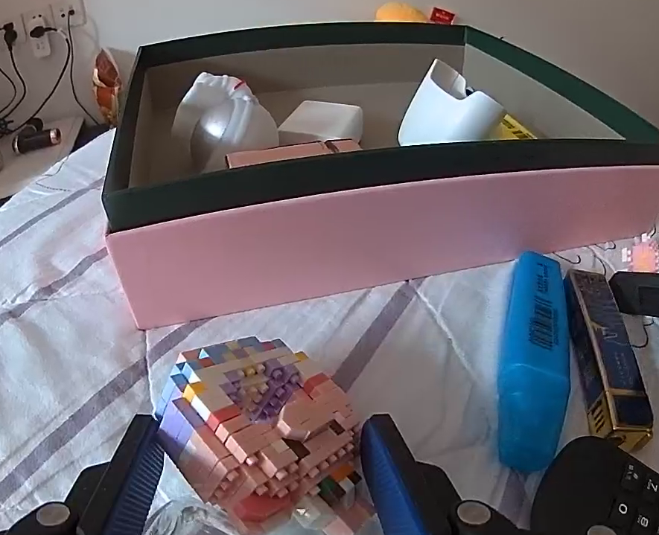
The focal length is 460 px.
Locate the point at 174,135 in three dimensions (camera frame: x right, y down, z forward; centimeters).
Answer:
(-8.2, -7.4, 23.4)

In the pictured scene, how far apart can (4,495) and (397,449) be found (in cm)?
12.0

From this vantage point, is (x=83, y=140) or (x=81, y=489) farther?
(x=83, y=140)

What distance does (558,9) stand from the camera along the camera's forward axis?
4.478 feet

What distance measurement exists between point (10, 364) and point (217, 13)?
1.212 meters

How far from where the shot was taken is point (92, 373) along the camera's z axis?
14.4 centimetres

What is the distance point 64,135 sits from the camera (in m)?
1.004

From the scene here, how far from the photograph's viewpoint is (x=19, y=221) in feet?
0.725

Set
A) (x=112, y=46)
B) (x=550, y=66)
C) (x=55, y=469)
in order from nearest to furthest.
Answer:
(x=55, y=469)
(x=550, y=66)
(x=112, y=46)

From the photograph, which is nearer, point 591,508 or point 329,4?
point 591,508

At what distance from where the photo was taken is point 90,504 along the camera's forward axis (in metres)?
0.067

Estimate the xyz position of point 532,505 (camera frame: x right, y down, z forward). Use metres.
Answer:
(0.060, 0.065, 0.108)

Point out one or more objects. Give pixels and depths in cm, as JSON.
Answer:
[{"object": "blue marker", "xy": [532, 359], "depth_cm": 14.1}, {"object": "blue-gold box", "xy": [606, 359], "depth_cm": 14.3}]

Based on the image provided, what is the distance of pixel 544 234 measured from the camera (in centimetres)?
19.9

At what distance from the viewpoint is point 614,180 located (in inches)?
7.51

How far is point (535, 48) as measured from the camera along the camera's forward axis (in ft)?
4.749

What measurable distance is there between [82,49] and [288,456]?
4.205 feet

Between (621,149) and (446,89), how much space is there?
9.8 cm
